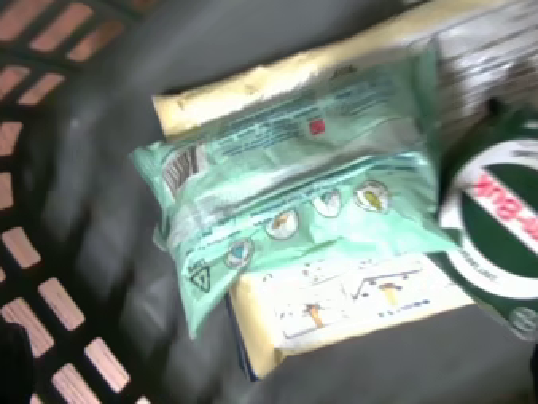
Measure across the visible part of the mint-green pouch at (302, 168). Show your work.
True size ≈ 6.2 cm
Endpoints: (279, 98), (333, 258)
Size in pixels = √((333 − 279)² + (258 − 98)²) = 169 px
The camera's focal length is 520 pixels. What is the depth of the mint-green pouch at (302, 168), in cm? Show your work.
Depth = focal length × true size ÷ size in pixels = 520 × 6.2 ÷ 169 = 19.1 cm
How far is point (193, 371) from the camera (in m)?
0.258
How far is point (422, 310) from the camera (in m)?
0.209
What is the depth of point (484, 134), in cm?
17.9
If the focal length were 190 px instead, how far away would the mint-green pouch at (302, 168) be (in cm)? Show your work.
Depth = focal length × true size ÷ size in pixels = 190 × 6.2 ÷ 169 = 7.0 cm
